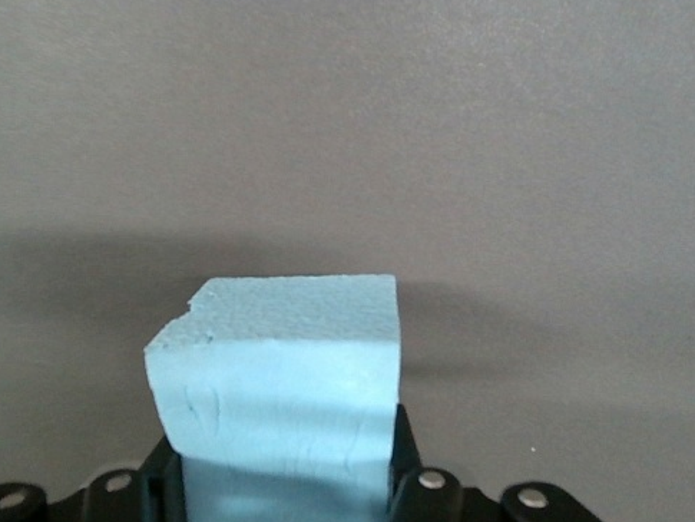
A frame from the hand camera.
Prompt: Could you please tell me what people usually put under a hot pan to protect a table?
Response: A trivet or heatproof mat.

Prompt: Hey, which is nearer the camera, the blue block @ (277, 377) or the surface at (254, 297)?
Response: Going with the blue block @ (277, 377).

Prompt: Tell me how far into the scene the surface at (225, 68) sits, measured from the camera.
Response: The camera is 19.2 centimeters from the surface at (225, 68).

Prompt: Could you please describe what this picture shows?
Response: A light blue, foam-like block with a chipped corner is held between the black jaws of a gripper, above a plain grey surface with soft shadows.

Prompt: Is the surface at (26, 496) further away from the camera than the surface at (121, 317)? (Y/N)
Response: N

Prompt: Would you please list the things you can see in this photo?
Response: There is a light blue block, a black gripper with metal screws or pins, and a plain grey surface.

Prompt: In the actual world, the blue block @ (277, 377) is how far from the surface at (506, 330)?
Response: I get 12.0 centimeters.

